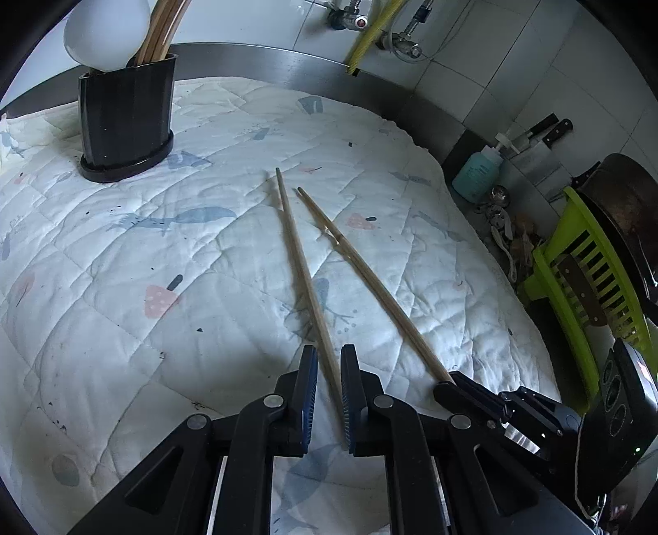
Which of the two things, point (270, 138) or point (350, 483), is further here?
point (270, 138)

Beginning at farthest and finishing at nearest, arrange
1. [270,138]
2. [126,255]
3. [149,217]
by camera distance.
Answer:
[270,138] → [149,217] → [126,255]

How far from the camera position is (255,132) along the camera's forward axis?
0.914ft

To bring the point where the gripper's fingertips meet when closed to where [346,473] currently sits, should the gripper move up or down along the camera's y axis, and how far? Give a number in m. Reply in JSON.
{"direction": "down", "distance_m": 0.068}

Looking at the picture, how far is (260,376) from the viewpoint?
0.127 metres

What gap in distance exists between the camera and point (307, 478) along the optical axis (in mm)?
104

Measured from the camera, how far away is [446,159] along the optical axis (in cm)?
45.5

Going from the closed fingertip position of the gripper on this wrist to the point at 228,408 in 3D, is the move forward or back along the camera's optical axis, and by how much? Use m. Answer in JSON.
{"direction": "back", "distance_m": 0.019}

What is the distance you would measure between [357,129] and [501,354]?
406 millimetres

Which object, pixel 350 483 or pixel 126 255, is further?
pixel 126 255

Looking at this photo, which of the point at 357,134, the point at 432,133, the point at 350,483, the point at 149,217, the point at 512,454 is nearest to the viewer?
the point at 512,454

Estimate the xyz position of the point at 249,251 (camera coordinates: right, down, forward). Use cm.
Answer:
(-5.7, -2.5, 17.2)

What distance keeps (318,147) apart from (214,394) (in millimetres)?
312

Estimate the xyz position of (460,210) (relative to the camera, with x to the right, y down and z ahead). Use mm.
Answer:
(237, -136, 400)

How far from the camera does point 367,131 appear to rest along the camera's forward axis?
0.392 metres

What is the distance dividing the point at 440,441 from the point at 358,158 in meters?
0.348

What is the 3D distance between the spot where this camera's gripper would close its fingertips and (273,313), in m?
0.045

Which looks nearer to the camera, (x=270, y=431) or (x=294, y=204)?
(x=270, y=431)

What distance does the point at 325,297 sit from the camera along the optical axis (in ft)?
0.564

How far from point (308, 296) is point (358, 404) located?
0.097 meters

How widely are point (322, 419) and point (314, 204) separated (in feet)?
0.576

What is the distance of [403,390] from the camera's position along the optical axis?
153 millimetres

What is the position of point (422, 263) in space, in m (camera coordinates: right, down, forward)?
(0.090, -0.022, 0.234)

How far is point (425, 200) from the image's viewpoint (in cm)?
32.5

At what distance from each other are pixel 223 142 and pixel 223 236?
15.8cm

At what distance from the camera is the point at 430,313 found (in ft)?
0.653

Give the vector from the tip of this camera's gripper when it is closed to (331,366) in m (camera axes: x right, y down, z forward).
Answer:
(0.001, 0.012, 0.012)
